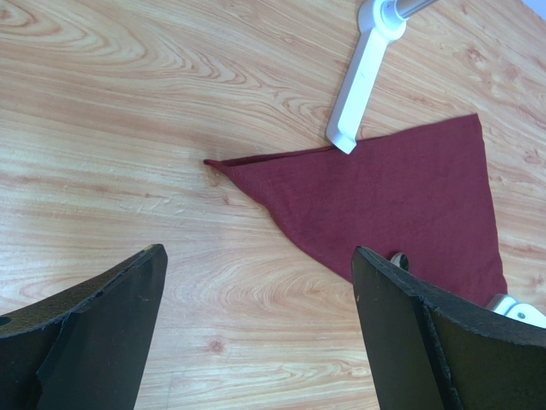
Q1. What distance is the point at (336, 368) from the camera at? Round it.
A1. Maybe 43 cm.

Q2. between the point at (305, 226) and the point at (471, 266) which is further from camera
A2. I'd go with the point at (471, 266).

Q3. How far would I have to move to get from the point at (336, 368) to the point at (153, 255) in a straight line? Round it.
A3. 37 cm or so.

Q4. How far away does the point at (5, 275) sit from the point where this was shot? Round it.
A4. About 26 cm from the camera.

